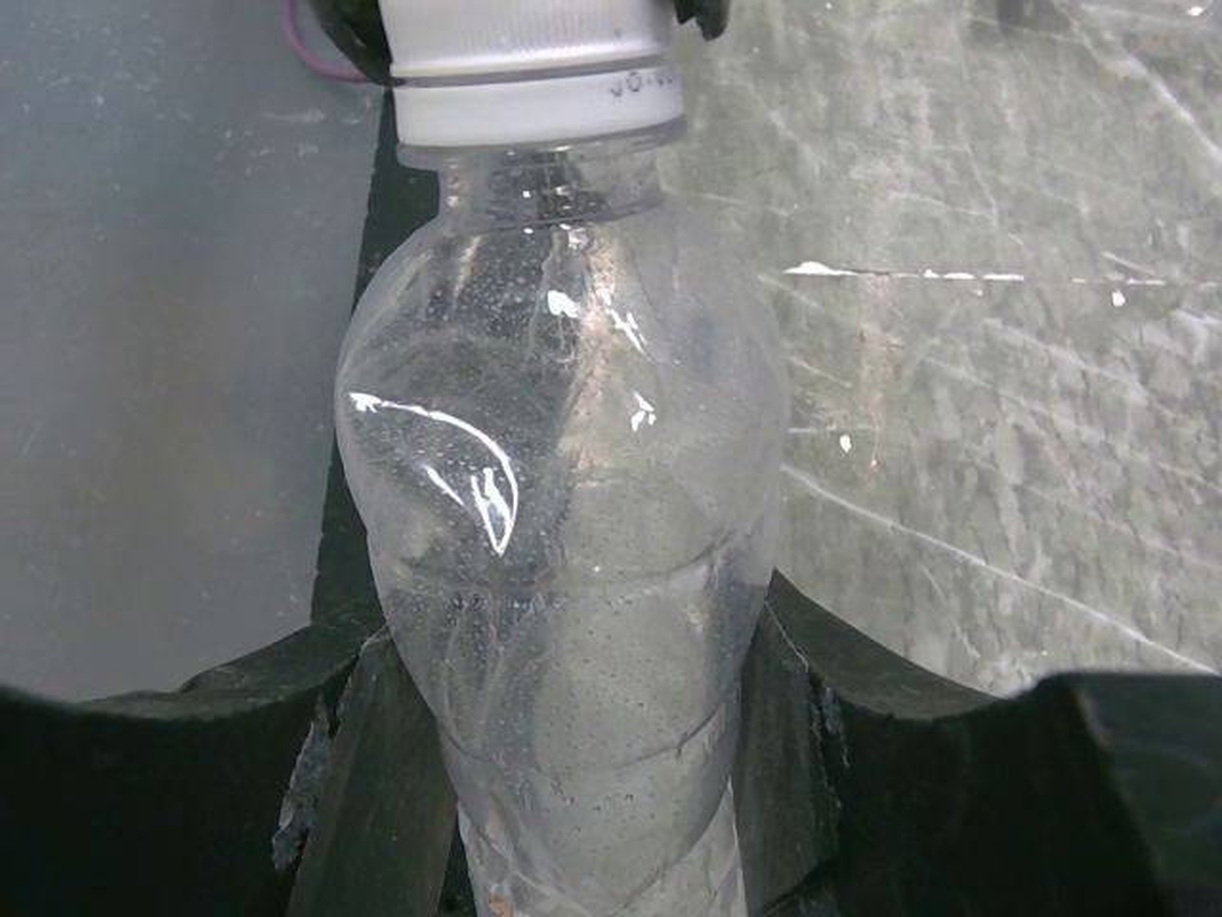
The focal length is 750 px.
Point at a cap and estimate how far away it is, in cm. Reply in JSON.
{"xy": [485, 71], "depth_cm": 6.9}
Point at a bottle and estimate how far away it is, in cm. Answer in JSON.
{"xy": [562, 402], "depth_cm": 7.5}
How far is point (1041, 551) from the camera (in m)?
0.33
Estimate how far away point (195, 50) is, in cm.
43.6
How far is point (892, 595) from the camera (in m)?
0.34
